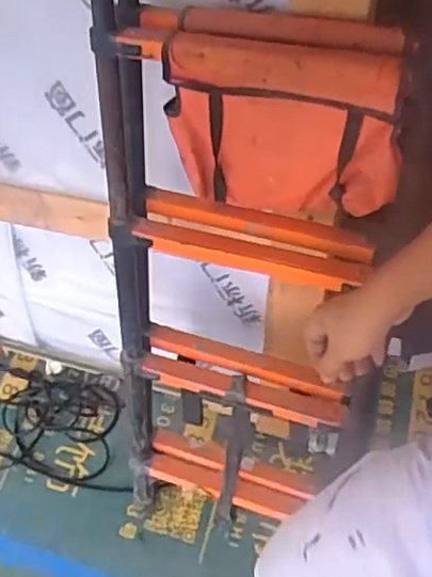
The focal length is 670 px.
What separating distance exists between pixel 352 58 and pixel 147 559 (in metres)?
1.103

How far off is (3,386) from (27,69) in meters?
0.871

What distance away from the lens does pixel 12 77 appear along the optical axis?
1.061m

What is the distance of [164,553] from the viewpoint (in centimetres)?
144.1

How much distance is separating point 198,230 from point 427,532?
0.521 meters

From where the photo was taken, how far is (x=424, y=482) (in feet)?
2.064

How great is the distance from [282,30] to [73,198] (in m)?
0.560

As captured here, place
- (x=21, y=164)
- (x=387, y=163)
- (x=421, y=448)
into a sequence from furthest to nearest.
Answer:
(x=21, y=164), (x=387, y=163), (x=421, y=448)

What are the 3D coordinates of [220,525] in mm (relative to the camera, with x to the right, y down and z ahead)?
(6, 489, 1456)

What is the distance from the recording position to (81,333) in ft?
4.897

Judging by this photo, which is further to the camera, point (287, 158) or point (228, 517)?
point (228, 517)

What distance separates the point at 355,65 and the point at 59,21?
1.533 feet

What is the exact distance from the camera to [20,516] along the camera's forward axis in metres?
1.471

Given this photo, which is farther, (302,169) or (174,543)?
(174,543)

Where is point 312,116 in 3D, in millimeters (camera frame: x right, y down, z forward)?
(116, -208, 814)

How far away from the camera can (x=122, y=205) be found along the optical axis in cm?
98.7

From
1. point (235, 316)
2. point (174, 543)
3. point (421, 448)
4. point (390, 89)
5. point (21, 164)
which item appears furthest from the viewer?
point (174, 543)

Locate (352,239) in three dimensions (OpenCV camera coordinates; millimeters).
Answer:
(190, -70, 961)

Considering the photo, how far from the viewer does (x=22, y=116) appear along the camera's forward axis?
43.87 inches

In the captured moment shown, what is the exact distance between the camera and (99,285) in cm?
137.8

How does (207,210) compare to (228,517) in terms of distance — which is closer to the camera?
(207,210)

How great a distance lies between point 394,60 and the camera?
729 mm

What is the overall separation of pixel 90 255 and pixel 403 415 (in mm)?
773
